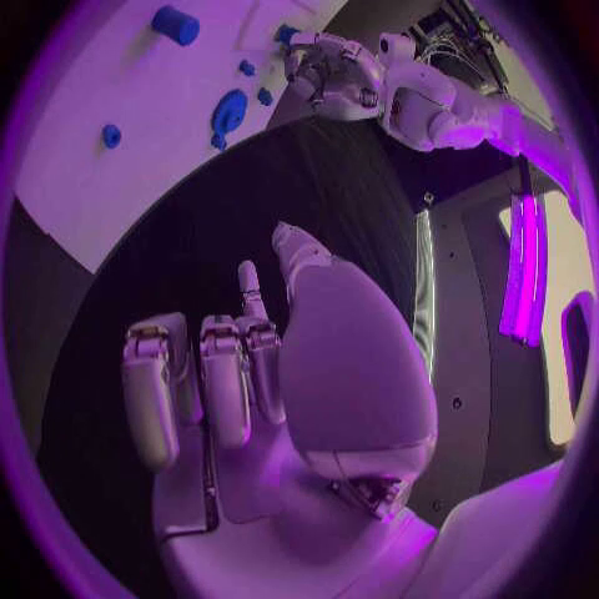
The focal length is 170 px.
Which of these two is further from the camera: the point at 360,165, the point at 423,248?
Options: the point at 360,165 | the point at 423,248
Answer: the point at 423,248
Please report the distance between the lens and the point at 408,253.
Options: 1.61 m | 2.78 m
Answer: 1.61 m
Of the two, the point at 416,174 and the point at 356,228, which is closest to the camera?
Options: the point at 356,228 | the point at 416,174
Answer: the point at 356,228
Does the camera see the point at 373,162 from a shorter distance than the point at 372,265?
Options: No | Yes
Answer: No
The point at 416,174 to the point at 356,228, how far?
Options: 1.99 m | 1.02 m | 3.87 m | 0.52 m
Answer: 1.99 m
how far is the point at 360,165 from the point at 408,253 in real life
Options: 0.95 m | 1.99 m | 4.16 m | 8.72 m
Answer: 0.95 m
